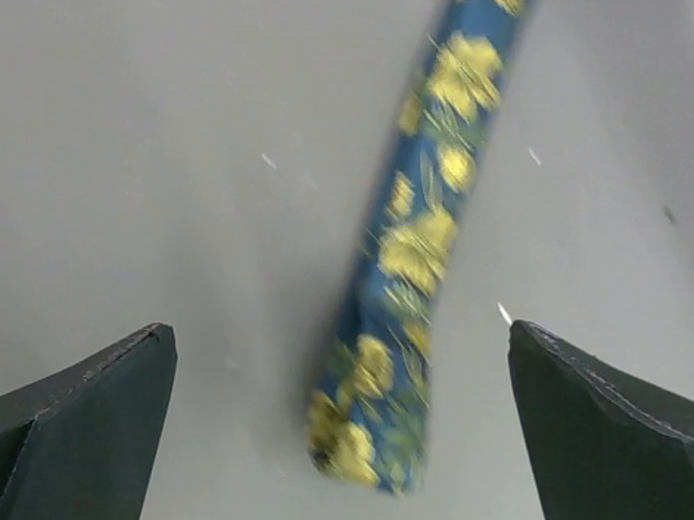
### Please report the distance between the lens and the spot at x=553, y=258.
12.3 inches

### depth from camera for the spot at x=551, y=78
12.9 inches

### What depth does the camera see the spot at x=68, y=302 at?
9.1 inches

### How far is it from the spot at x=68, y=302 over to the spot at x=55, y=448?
6.3 inches

